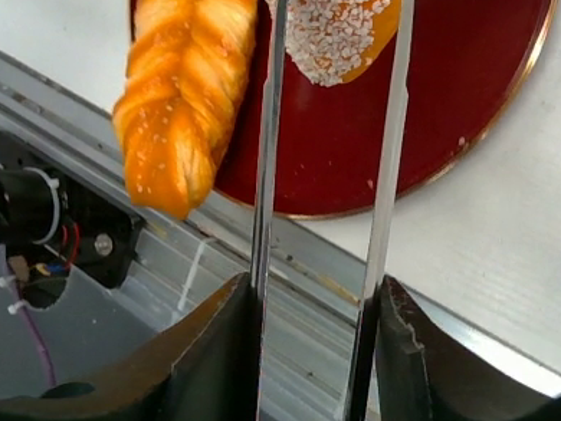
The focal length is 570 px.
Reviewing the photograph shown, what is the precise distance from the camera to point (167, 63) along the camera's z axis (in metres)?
0.39

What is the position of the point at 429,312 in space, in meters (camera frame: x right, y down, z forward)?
(0.095, 0.065, 0.349)

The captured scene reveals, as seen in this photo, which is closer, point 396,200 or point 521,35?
point 521,35

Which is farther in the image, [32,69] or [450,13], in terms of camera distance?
[32,69]

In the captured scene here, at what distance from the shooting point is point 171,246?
46.2cm

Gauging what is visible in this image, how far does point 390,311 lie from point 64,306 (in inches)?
18.38

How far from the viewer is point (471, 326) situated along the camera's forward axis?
335 millimetres

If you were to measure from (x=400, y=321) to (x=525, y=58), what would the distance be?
0.24 m

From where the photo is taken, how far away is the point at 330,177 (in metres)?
0.37

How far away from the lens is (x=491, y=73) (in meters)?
0.31

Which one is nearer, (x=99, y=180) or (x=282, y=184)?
(x=282, y=184)

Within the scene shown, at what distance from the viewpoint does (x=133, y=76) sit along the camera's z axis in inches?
15.43

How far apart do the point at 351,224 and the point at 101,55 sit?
0.27 metres

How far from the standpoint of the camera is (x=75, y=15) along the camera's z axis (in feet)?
1.65

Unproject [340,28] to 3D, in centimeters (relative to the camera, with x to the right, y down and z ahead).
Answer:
(2.0, -6.0, 18.5)

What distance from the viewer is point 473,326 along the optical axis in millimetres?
333

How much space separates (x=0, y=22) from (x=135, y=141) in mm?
276

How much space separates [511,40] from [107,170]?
0.34 m

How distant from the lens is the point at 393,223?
35.6 cm

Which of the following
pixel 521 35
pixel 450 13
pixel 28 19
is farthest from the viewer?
pixel 28 19

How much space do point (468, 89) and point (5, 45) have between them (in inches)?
17.43

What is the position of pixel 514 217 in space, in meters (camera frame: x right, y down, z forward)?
(0.136, 0.004, 0.315)

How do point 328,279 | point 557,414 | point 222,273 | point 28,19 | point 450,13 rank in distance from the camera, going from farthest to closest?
point 28,19, point 222,273, point 328,279, point 450,13, point 557,414
